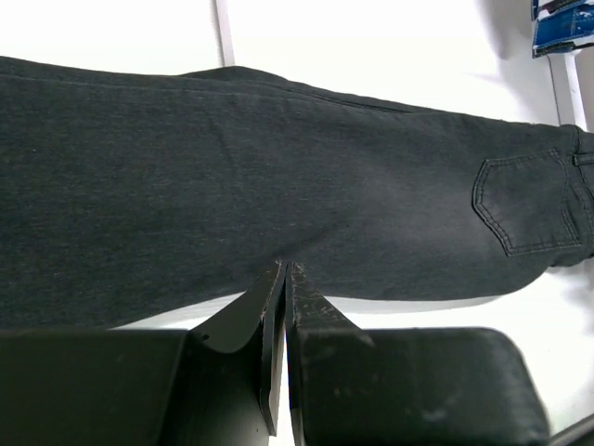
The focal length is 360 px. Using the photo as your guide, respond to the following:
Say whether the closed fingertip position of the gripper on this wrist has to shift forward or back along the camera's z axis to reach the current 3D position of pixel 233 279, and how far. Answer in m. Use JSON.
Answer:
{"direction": "forward", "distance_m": 0.081}

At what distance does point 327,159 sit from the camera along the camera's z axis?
0.278 m

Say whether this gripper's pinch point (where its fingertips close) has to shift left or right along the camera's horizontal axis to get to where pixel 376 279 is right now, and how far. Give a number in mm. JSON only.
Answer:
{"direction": "right", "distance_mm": 65}

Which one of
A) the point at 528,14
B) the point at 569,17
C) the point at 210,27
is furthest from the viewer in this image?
the point at 528,14

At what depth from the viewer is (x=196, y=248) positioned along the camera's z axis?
0.736ft

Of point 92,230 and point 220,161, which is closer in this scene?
point 92,230

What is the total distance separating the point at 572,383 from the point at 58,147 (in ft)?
1.820

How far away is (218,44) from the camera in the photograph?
11.71 inches

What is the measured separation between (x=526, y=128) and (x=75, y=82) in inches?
17.66

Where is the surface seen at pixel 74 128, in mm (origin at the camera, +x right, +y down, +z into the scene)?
(-129, -57, 206)

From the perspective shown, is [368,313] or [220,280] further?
[368,313]

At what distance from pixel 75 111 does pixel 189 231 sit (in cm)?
9.5

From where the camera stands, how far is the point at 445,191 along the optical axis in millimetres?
341

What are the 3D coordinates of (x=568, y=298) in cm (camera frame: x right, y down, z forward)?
(33.8, 8.8, 45.2)

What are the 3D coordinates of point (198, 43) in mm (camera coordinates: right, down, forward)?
(-81, -149, 290)

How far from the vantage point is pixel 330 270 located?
260mm

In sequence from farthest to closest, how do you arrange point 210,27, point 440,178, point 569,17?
point 569,17 > point 440,178 > point 210,27

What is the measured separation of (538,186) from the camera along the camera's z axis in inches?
15.75

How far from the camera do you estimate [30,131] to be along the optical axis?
0.197 metres

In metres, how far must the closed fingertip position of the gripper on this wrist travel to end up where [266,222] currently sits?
0.101

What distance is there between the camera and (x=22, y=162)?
191 millimetres

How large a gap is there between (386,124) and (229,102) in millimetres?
145

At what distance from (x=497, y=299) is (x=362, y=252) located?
0.706 feet

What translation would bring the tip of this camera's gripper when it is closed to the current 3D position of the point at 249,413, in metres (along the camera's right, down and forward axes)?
(-0.003, 0.018, -0.083)

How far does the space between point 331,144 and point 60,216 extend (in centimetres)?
18.8

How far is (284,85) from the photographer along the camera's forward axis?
28.8cm
